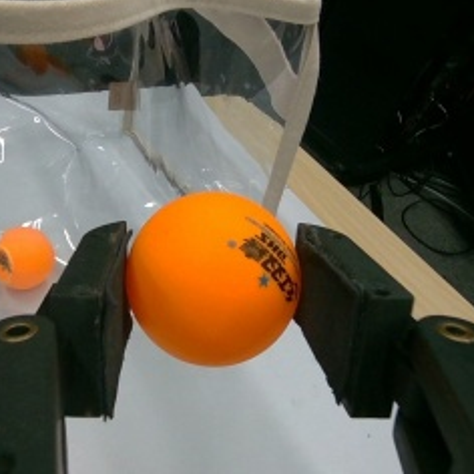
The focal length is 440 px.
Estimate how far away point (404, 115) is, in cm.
159.5
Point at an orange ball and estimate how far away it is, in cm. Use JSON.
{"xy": [25, 254], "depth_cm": 27.1}
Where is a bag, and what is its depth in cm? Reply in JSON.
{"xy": [27, 109], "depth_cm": 39.9}
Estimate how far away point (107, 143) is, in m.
0.421
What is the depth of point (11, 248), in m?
0.269
